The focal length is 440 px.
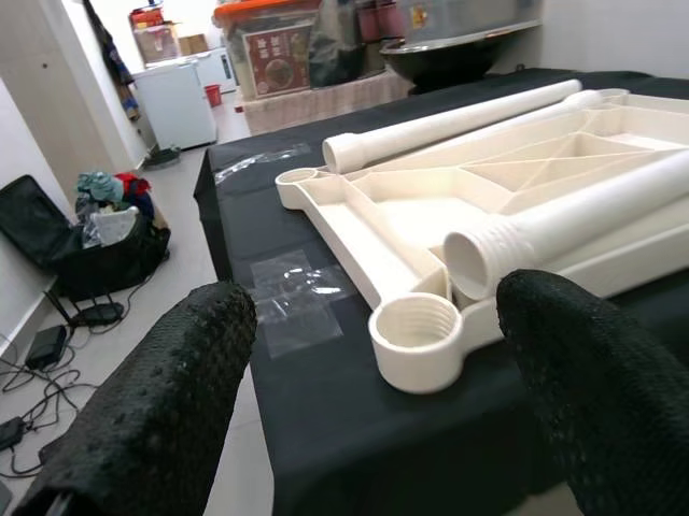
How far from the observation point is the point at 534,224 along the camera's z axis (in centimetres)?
25.6

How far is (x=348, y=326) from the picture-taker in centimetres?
33.4

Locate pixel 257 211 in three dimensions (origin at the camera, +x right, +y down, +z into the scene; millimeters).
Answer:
(-120, -58, 558)

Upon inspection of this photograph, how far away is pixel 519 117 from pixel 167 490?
1.990ft

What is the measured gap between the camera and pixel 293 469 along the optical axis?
23.5 centimetres

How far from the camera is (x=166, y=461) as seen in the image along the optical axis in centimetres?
6.0

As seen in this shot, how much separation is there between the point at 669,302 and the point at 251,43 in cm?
131.0

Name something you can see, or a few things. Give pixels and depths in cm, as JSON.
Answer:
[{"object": "round threaded socket", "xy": [418, 341], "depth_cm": 25.7}]

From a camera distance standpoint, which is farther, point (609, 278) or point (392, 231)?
point (392, 231)

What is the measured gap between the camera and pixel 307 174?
54.3 cm

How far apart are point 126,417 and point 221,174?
2.289 ft

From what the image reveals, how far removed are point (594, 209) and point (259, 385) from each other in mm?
246

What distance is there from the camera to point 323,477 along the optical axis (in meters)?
0.23

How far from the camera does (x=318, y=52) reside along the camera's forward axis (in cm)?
132.6

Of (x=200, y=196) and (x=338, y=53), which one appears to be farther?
(x=338, y=53)

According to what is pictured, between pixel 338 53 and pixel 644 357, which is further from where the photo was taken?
pixel 338 53

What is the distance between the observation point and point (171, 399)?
0.06m

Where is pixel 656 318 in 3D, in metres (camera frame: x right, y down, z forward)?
(0.200, 0.041, 0.283)
